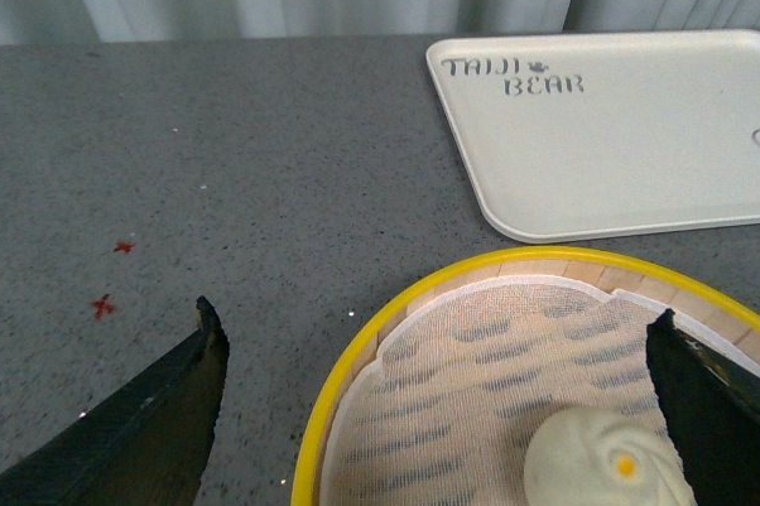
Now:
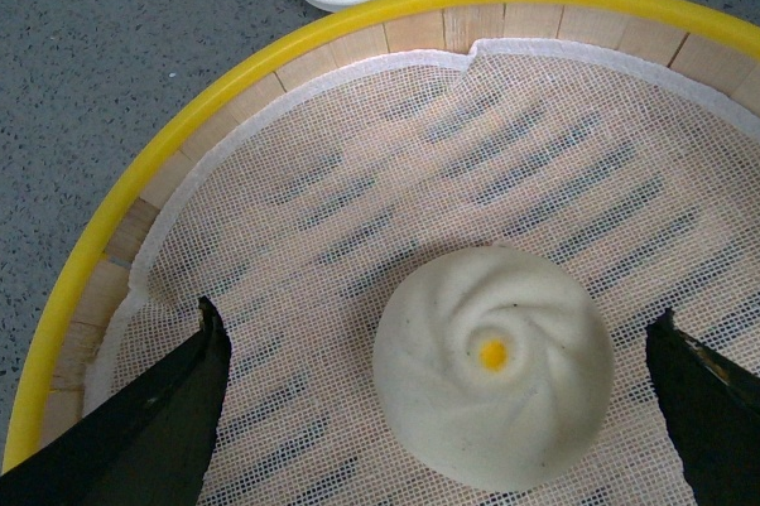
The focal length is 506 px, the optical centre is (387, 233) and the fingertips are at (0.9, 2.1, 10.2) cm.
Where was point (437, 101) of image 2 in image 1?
[578, 315]
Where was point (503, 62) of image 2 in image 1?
[628, 306]
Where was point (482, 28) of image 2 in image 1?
[624, 283]
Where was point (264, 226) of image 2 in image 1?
[453, 351]
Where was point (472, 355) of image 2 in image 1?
[613, 462]
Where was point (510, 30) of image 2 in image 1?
[640, 290]
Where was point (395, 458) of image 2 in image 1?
out of view
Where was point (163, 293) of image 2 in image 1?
[384, 369]
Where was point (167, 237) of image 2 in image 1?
[400, 335]
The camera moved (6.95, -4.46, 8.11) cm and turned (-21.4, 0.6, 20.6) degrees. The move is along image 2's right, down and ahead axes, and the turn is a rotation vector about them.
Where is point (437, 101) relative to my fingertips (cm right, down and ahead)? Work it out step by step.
In image 1: (578, 315)
Lens distortion: small
Corrected for the turn = (578, 315) rotated by (21.4, -0.6, -20.6) degrees = (561, 53)
Disparity in x = 561 - 437 = 124 px
Pixels from centre = 561 - 387 = 174 px
Depth = (focal length * move right - pixels from centre * move ahead) / disparity = (506 * 6.95 - 174 * 8.11) / 124 = (3516.7 - 1411.14) / 124 = 2105.56 / 124 = 17.0 cm
Right of the camera = (x - centre x) * depth / focal length = (437 - 387) * 17.0 / 506 = 1.7 cm
Down from the camera = (y - centre y) * depth / focal length = (101 - 233) * 17.0 / 506 = -4.4 cm
From the fingertips = (right, down, depth) - fingertips = (1.7, -4.4, 17.0) - (0.9, 2.1, 10.2) = (0.8, -6.5, 6.8) cm
Is that point where the fingertips would close? no
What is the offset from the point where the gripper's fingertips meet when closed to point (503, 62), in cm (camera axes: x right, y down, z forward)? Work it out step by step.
In image 1: (628, 306)
Lens distortion: small
Corrected for the turn = (628, 306) rotated by (21.4, -0.6, -20.6) degrees = (609, 24)
Disparity in x = 609 - 503 = 106 px
Pixels from centre = 609 - 387 = 222 px
Depth = (focal length * move right - pixels from centre * move ahead) / disparity = (506 * 6.95 - 222 * 8.11) / 106 = (3516.7 - 1800.42) / 106 = 1716.28 / 106 = 16.2 cm
Right of the camera = (x - centre x) * depth / focal length = (503 - 387) * 16.2 / 506 = 3.7 cm
Down from the camera = (y - centre y) * depth / focal length = (62 - 233) * 16.2 / 506 = -5.5 cm
From the fingertips = (right, down, depth) - fingertips = (3.7, -5.5, 16.2) - (0.9, 2.1, 10.2) = (2.8, -7.6, 6.0) cm
Is that point where the fingertips would close? no
